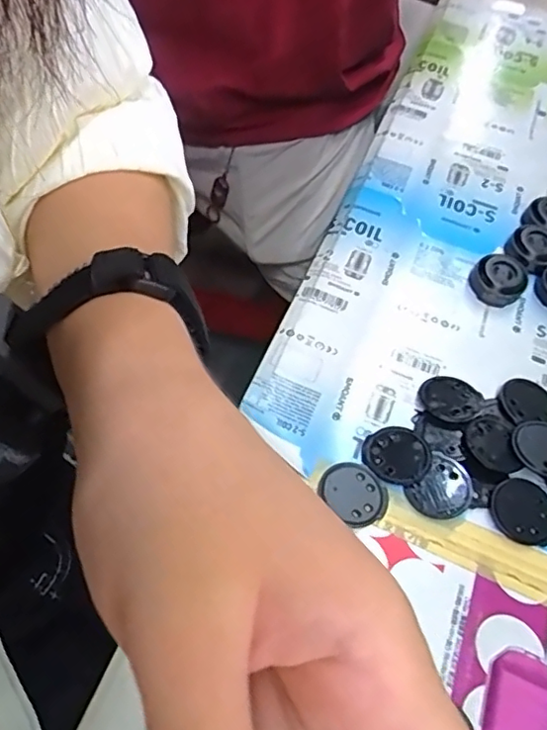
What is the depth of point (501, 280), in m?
0.32
